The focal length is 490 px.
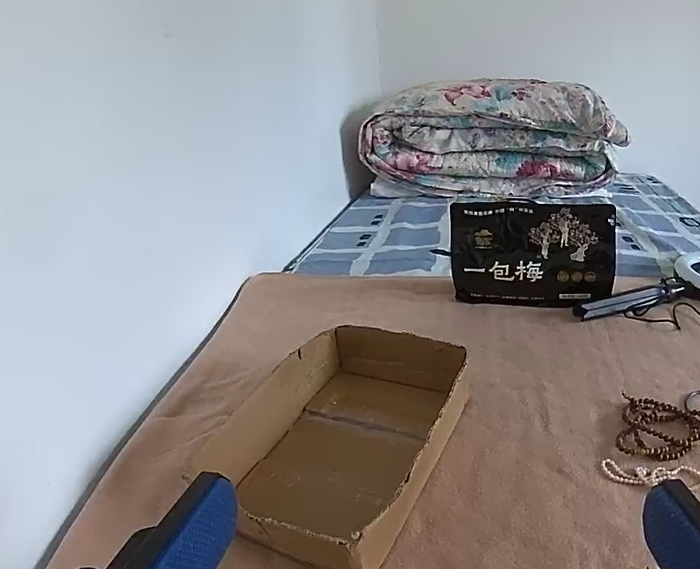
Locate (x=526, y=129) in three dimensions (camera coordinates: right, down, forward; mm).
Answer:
(462, -433, 1231)

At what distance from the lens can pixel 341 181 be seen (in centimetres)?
135.3

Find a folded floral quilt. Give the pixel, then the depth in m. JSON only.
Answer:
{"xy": [490, 140], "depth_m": 1.276}

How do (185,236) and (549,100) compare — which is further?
(549,100)

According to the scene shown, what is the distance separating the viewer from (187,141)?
25.87 inches

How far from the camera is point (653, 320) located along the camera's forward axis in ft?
1.97

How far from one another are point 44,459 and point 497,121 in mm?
1237

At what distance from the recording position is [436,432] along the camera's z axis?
38.9 centimetres

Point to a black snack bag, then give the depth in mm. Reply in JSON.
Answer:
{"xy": [534, 252], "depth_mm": 654}

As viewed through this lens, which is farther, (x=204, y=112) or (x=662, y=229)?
(x=662, y=229)

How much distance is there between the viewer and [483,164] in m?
1.29

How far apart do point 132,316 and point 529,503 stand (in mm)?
480

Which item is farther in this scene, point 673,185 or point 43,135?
point 673,185

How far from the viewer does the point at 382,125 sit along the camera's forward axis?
51.14 inches

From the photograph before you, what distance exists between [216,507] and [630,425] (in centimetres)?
45.0

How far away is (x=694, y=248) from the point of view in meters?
0.88

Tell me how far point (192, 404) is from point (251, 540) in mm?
224

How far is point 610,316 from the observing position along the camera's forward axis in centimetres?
62.3

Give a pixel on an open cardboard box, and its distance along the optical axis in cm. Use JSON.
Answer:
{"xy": [346, 443], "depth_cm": 45.5}

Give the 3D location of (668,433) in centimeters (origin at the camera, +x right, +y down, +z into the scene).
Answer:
(31.3, 14.4, 39.8)
